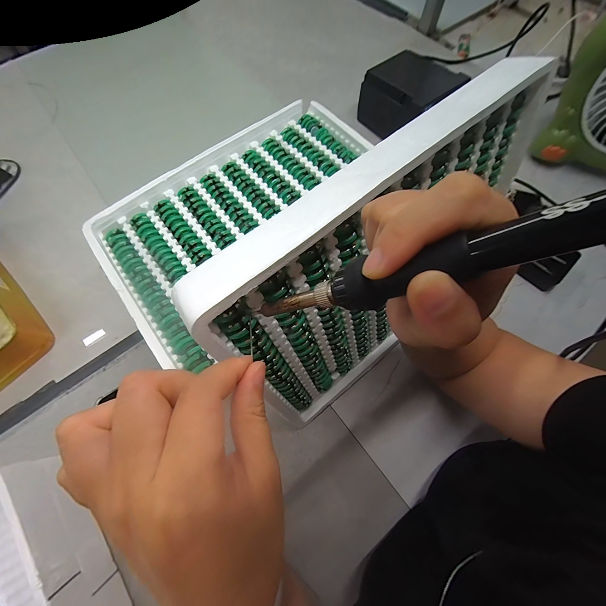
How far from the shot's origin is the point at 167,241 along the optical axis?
31.0 centimetres

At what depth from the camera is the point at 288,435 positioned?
33.8 centimetres

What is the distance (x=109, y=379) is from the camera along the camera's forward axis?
36.6cm

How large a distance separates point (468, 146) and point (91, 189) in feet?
1.957

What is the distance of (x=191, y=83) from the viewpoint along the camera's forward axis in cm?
63.3

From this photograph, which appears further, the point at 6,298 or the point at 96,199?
the point at 96,199

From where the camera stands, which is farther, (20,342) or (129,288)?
(20,342)

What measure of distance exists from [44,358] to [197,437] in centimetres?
43.6

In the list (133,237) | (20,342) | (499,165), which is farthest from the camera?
(20,342)

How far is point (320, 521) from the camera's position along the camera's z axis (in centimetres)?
30.2

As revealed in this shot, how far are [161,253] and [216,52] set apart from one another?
676 mm

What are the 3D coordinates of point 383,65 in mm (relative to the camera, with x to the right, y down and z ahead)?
(136, -399, 449)

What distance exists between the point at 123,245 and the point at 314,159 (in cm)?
25.8

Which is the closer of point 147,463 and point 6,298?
point 147,463

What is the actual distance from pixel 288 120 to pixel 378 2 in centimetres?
62.4

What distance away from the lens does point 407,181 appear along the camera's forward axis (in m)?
0.198

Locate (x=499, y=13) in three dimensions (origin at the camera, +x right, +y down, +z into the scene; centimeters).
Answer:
(48.3, -71.1, 65.4)

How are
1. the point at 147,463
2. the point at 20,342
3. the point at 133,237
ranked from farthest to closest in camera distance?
1. the point at 20,342
2. the point at 133,237
3. the point at 147,463

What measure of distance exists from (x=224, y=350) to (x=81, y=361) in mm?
347

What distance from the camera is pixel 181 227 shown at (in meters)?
0.318

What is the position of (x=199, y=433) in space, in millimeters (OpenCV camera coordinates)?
(-37, 46, 95)

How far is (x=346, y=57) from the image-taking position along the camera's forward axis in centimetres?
59.6

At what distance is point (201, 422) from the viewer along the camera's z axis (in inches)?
3.79
